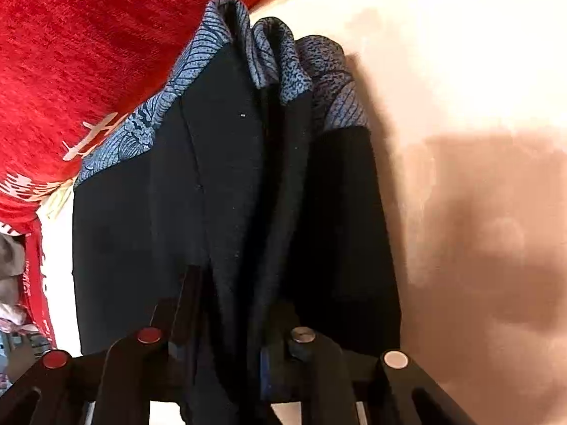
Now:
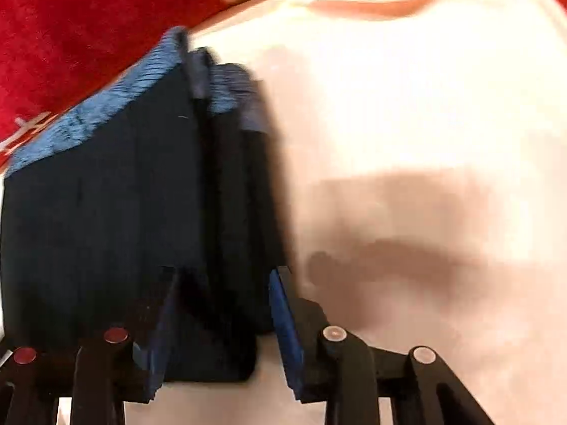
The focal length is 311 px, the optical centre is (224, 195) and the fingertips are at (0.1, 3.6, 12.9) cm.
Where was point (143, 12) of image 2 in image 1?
out of view
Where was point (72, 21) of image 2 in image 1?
[115, 12]
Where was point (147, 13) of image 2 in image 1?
out of view
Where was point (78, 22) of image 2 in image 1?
[122, 11]
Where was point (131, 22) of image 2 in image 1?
[184, 2]
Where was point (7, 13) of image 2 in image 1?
[42, 16]
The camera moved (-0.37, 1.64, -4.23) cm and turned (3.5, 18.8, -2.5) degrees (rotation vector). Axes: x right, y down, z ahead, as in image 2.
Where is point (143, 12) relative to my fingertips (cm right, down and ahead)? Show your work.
In image 1: out of view, so can't triangulate
Depth ≈ 19.3 cm
Right of the camera ≈ -5.9 cm
Down from the camera ≈ -13.4 cm
Offset = (right, down, depth) − fingertips = (-5.9, -13.4, 19.3) − (0.1, 3.6, 12.9) = (-6.0, -17.0, 6.4) cm
Between the fingers? no
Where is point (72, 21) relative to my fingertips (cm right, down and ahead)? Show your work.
In image 1: (115, 12)
Lens distortion: too large to triangulate
Depth ≈ 18.8 cm
Right of the camera ≈ -11.5 cm
Down from the camera ≈ -13.2 cm
Offset = (right, down, depth) − fingertips = (-11.5, -13.2, 18.8) − (0.1, 3.6, 12.9) = (-11.6, -16.8, 5.9) cm
Between the fingers? no
